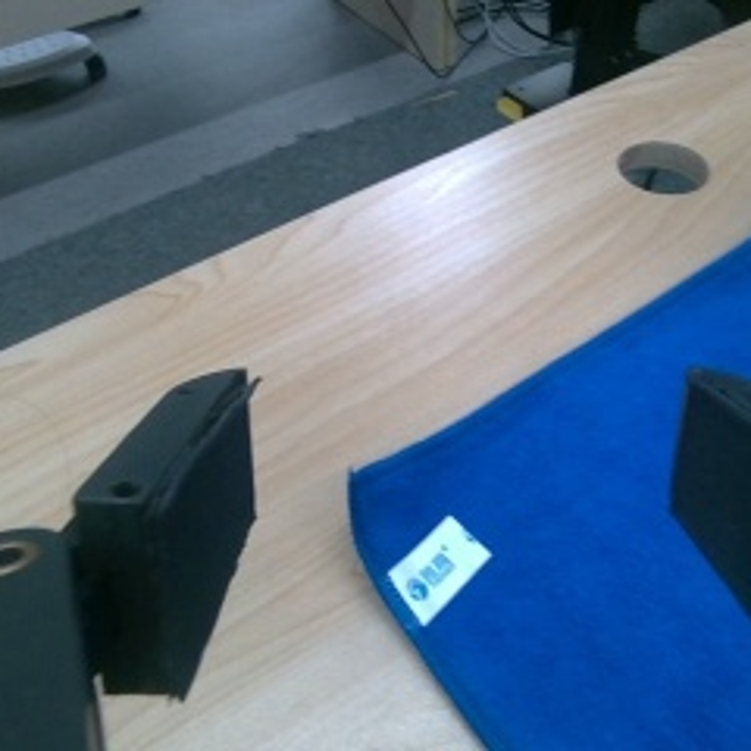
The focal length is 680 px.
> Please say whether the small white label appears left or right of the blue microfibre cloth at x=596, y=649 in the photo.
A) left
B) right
A
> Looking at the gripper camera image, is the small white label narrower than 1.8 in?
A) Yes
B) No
A
